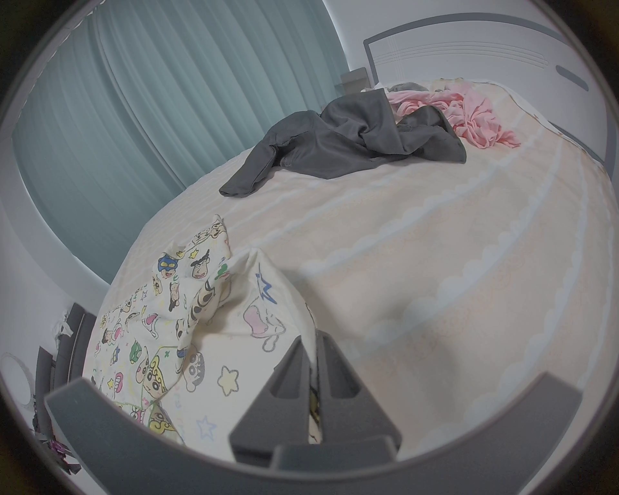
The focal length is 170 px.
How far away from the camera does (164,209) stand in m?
0.83

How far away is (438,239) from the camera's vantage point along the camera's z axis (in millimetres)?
123

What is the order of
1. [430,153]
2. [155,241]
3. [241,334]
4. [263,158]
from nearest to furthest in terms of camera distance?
1. [241,334]
2. [430,153]
3. [263,158]
4. [155,241]

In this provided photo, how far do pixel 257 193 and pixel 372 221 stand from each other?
245 millimetres

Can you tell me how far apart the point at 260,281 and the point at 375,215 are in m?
0.13

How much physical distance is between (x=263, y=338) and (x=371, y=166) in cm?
25.9

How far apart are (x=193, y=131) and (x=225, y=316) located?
4.663 ft

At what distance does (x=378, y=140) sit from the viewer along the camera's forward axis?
20.2 centimetres

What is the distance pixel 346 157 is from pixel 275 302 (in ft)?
0.76

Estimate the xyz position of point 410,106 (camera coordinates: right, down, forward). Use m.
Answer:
(0.245, -0.342, 0.289)

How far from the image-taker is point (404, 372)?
0.255 feet

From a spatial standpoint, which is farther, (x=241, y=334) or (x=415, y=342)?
(x=241, y=334)

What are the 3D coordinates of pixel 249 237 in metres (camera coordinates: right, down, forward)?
(-0.083, -0.015, 0.227)

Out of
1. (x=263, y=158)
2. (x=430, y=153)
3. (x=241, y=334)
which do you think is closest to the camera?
(x=241, y=334)

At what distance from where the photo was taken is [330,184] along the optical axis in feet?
0.80

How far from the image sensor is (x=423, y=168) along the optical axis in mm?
192

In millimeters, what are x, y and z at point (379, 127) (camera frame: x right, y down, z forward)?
(101, -173, 198)

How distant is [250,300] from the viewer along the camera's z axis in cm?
13.2

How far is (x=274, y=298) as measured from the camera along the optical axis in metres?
0.12

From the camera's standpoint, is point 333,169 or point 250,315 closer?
point 250,315

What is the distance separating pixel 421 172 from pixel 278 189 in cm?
23.4

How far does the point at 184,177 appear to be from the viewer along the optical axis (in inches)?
42.37

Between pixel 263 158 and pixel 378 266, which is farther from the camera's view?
pixel 263 158
